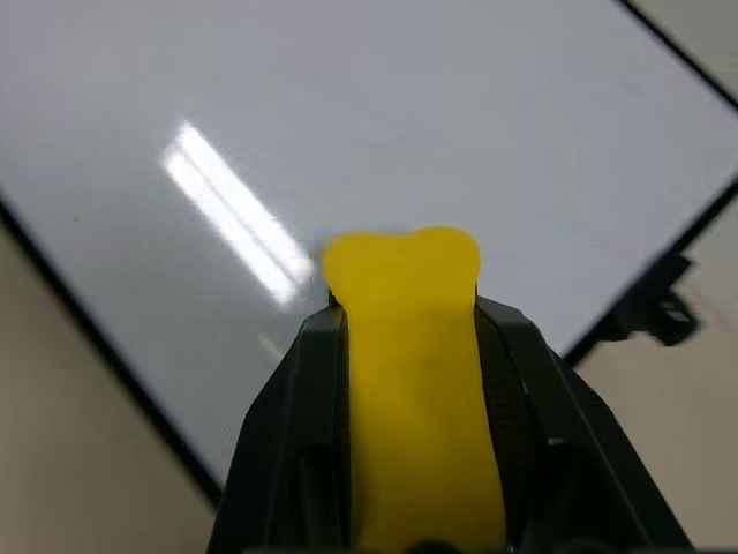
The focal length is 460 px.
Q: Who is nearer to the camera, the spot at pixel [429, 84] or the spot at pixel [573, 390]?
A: the spot at pixel [573, 390]
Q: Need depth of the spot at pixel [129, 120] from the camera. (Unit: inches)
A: about 4.3 inches
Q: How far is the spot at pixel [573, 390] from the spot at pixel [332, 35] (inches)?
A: about 4.3 inches
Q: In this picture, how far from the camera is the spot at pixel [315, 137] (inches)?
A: about 4.6 inches
